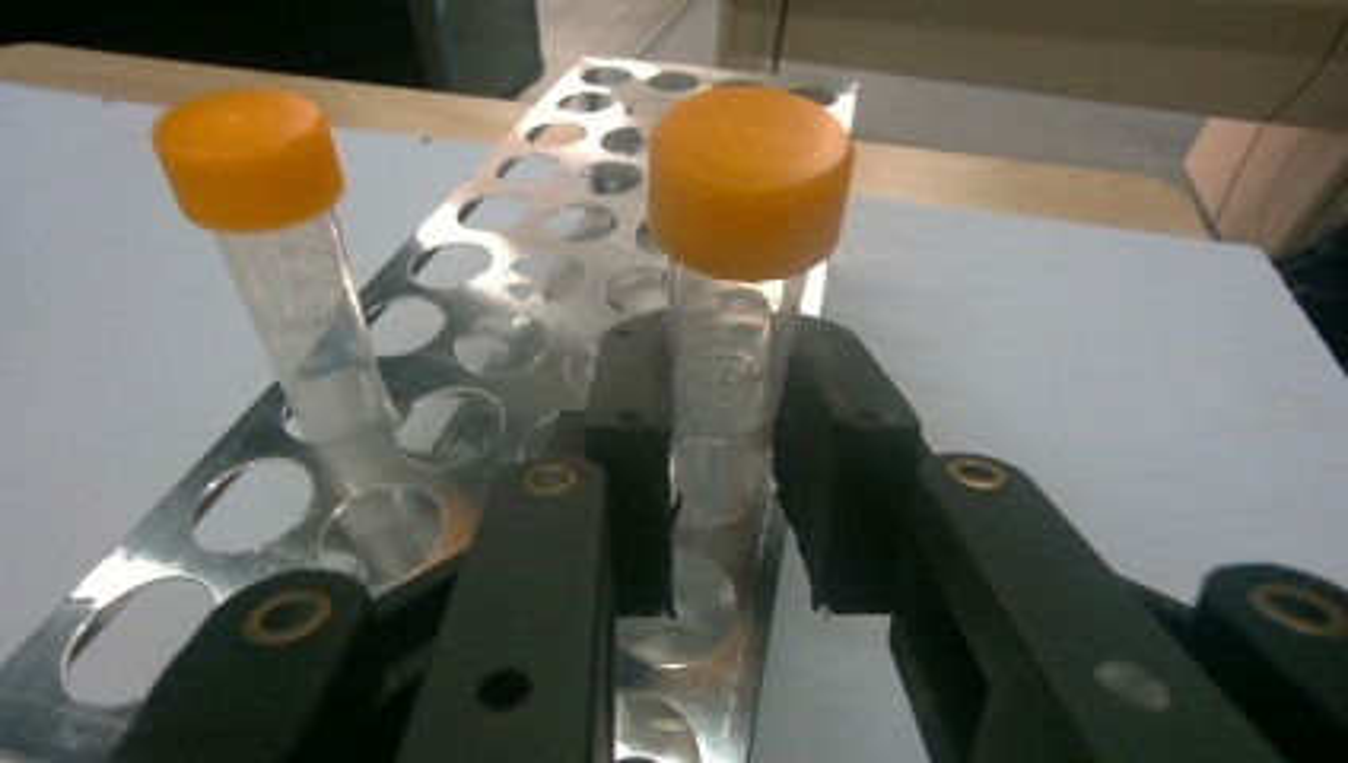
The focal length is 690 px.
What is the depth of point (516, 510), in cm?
6.7
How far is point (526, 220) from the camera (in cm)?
17.5
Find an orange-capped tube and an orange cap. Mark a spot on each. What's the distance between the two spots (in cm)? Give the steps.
Orange-capped tube: pixel (751, 151), depth ≈ 6.0 cm
Orange cap: pixel (246, 151), depth ≈ 8.6 cm
Difference in the image plane ≈ 6.1 cm
Depth difference = 8.6 − 6.0 = 2.6 cm
Total distance = √(difference in the image plane² + depth difference²) = √(6.1² + 2.6²) = 6.6 cm
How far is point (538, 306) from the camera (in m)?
0.15
